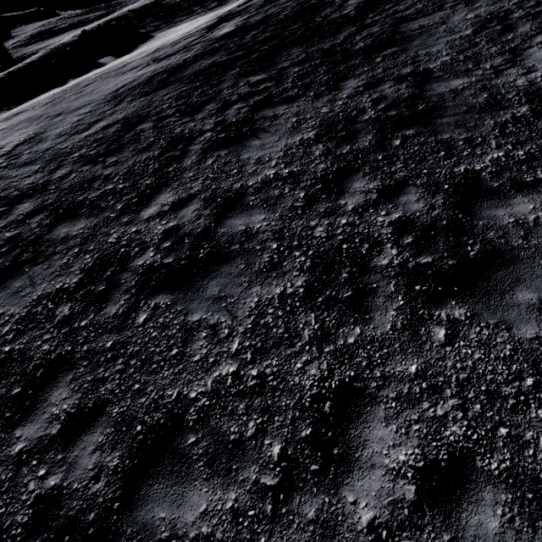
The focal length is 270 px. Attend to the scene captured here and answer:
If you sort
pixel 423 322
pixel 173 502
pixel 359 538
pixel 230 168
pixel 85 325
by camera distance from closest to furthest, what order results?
pixel 359 538, pixel 173 502, pixel 423 322, pixel 85 325, pixel 230 168

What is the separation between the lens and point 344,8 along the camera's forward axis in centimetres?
1076

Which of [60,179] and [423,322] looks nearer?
[423,322]

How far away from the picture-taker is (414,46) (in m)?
7.78

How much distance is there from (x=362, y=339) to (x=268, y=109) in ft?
22.2

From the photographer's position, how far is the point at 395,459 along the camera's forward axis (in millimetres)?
2674

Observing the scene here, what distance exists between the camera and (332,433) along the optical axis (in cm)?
290

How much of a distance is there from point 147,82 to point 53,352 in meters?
11.3

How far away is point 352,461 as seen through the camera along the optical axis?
2727mm

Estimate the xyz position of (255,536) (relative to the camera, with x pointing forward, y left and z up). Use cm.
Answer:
(254, 15, -249)

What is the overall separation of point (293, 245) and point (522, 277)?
3.07 m

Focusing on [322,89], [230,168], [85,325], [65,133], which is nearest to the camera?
[85,325]

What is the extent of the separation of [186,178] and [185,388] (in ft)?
15.5

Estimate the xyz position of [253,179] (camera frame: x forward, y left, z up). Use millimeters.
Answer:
(5781, 370, 1960)

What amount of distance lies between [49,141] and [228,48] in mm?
7785

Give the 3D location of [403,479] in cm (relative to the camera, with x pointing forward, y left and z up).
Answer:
(258, -126, -198)

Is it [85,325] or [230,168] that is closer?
[85,325]

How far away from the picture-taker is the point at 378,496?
8.34 feet

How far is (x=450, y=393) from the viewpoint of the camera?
2904 millimetres

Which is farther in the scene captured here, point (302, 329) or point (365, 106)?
point (365, 106)

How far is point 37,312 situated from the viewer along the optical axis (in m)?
4.74

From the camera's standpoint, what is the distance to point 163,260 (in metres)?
4.88

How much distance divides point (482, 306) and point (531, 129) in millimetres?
4114
